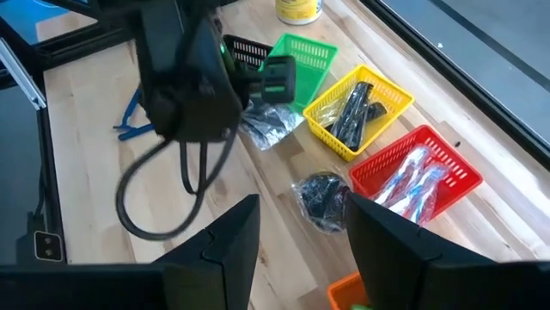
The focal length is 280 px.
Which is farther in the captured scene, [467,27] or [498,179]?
[467,27]

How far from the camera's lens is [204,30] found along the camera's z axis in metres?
0.188

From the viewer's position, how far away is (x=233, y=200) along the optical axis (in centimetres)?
44.5

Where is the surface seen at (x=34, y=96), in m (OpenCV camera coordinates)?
(-0.488, -0.117, 0.549)

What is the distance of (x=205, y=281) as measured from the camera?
49 mm

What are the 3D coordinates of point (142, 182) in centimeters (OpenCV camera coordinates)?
(-23.2, 4.6, 46.8)

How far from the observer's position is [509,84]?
1558mm

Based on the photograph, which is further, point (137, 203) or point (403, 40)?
point (403, 40)

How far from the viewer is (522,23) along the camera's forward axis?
1.785 meters

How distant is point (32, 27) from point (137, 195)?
58.8 centimetres

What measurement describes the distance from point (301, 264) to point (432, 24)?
2.017 m

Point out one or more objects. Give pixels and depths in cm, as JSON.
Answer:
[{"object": "yellow basket", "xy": [357, 107], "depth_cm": 47.8}, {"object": "red basket", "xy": [412, 176], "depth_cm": 39.1}]

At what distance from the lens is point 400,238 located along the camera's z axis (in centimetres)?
6.8

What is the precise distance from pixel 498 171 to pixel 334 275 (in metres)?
0.311

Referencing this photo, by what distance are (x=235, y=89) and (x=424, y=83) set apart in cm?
40.1

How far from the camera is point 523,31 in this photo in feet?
5.756

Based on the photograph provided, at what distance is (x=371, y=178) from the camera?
1.452ft
